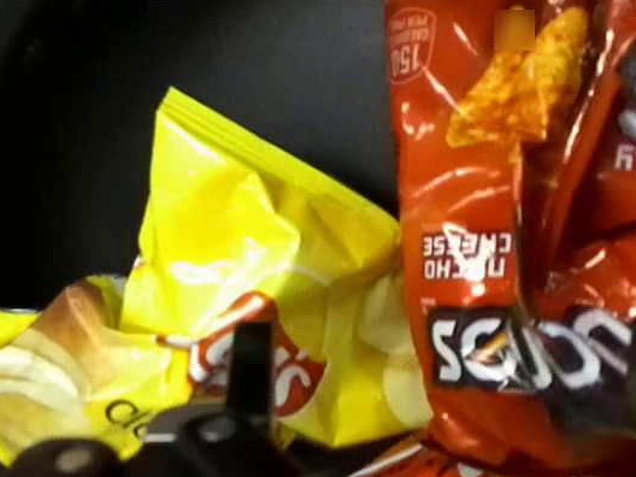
the red snack bag at column 564, row 189 depth from viewpoint: 0.194 m
the yellow bag at column 284, row 241 depth from viewpoint: 0.213 m
the frying pan at column 236, row 13 depth from viewpoint: 0.262 m
point column 343, row 53 depth from viewpoint: 0.257 m
point column 62, row 137 depth from viewpoint: 0.279 m
point column 517, row 334 depth from viewpoint: 0.199 m
